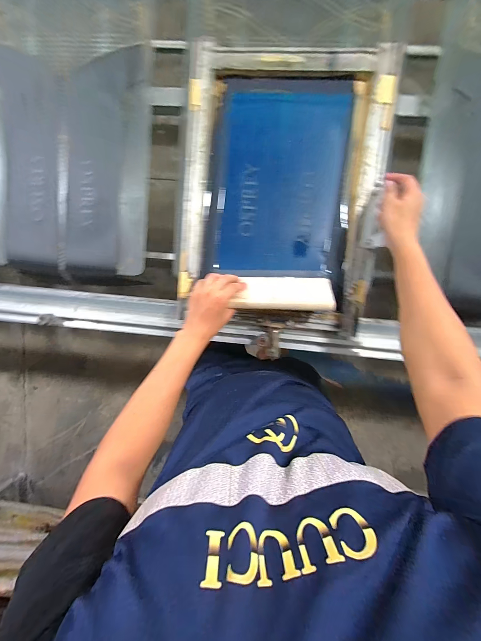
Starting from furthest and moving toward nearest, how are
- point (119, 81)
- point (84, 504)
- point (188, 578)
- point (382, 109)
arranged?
point (119, 81)
point (382, 109)
point (84, 504)
point (188, 578)

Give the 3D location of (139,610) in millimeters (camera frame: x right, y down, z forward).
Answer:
(-62, 177, 165)

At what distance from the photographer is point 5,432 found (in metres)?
1.50

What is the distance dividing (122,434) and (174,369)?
0.12m

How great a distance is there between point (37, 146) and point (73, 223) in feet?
0.57

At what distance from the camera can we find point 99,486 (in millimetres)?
313

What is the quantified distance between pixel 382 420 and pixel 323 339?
2.979 ft

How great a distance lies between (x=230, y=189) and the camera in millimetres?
590

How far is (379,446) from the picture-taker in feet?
4.21

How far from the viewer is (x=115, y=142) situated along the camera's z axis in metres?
0.60

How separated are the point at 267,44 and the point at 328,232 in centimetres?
37.8

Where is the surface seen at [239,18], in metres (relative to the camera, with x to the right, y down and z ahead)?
(-0.001, -0.595, 0.530)

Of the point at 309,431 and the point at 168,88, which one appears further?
the point at 168,88

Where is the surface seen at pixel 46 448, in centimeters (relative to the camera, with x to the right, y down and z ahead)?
(-108.7, 71.9, 150.9)

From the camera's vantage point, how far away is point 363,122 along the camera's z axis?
529 mm

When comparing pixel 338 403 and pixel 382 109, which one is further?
pixel 338 403

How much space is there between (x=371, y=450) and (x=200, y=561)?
53.89 inches

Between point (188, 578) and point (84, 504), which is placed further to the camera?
point (84, 504)

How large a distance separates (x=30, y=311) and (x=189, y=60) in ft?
2.19

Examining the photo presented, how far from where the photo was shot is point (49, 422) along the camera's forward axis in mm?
1511

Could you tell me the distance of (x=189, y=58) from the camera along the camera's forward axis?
0.54 metres

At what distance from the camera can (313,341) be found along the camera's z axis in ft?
1.94

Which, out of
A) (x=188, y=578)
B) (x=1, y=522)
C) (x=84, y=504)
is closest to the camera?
(x=188, y=578)
